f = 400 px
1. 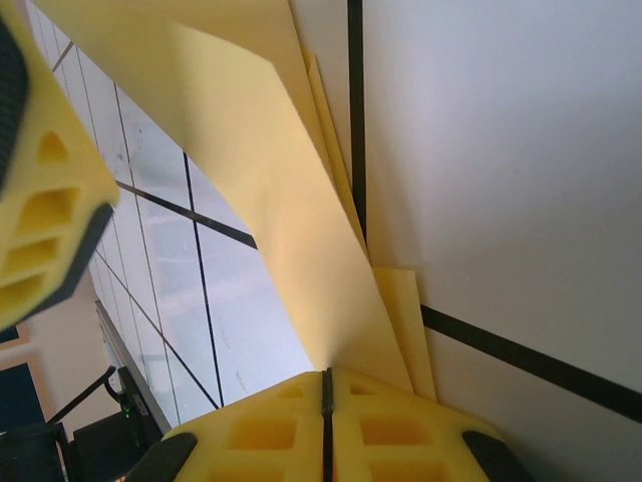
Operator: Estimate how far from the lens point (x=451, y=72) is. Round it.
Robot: around 6 cm
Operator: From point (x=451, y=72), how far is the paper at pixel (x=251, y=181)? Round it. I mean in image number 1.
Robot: around 6 cm
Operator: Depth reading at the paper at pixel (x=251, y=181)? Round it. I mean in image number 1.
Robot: around 10 cm
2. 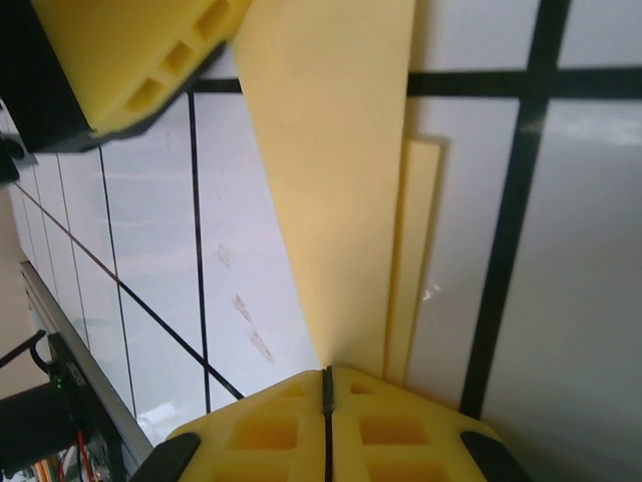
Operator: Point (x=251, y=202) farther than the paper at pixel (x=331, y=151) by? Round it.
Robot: around 3 cm
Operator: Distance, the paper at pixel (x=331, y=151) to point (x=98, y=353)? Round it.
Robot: around 29 cm
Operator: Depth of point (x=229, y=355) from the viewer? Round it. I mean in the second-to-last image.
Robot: around 17 cm
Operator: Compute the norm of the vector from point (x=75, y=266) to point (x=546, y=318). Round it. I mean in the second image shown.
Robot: around 33 cm
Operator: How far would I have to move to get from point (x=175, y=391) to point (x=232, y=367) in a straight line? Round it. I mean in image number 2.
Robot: around 7 cm
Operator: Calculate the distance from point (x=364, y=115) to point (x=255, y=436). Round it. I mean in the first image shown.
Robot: around 6 cm
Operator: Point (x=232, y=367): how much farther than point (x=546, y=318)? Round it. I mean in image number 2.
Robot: around 8 cm
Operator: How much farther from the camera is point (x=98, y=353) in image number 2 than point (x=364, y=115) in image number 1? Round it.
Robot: 22 cm
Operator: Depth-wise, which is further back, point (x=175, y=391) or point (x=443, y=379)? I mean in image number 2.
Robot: point (x=175, y=391)
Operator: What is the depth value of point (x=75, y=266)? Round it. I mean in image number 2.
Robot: around 30 cm
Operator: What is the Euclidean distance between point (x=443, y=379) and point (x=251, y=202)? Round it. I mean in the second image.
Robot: around 7 cm
